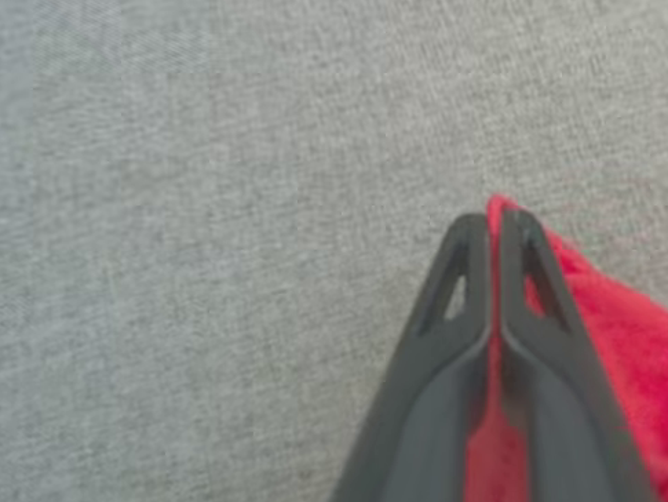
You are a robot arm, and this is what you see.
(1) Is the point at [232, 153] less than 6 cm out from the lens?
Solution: no
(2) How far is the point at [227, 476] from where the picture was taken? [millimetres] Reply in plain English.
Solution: From the lens, the point at [227, 476] is about 139 mm away.
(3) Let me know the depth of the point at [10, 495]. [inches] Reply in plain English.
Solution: The camera is separated from the point at [10, 495] by 6.0 in.
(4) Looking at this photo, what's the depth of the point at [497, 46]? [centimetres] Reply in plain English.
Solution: The estimated depth of the point at [497, 46] from the camera is 14.4 cm.
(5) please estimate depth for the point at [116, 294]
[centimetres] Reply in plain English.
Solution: From the lens, the point at [116, 294] is about 15.4 cm away.
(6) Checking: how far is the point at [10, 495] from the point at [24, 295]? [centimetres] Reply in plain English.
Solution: In the real scene, the point at [10, 495] and the point at [24, 295] are separated by 4.0 cm, point to point.
